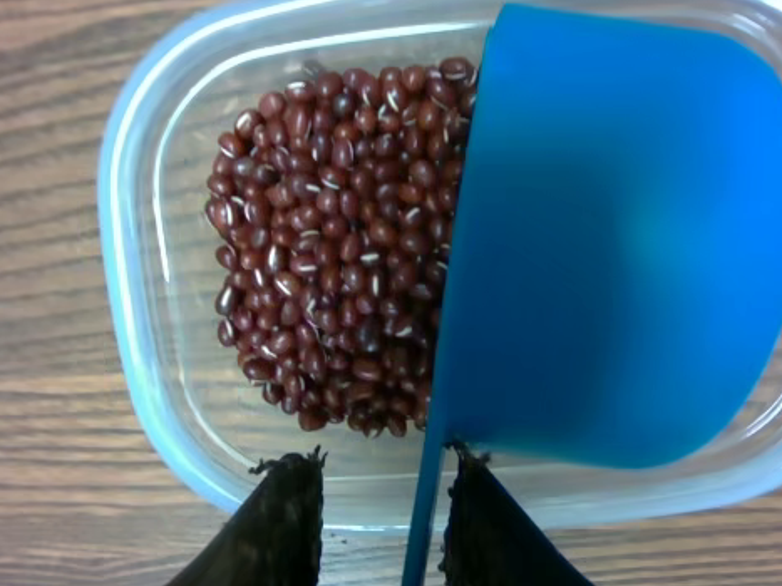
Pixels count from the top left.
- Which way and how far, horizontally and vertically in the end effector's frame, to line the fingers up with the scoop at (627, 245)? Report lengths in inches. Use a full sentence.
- In the gripper frame, pointing the fingers straight at the scoop at (627, 245) calls for a shift of 1.6 in right and 1.5 in up.
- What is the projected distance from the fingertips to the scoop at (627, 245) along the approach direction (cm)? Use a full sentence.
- The gripper's remaining advance to be level with the scoop at (627, 245) is 1.8 cm.
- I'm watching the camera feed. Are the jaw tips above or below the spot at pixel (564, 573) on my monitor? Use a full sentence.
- In the image, the jaw tips are above the spot at pixel (564, 573).
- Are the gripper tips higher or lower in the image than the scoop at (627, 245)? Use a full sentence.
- In the image, the gripper tips appear lower than the scoop at (627, 245).
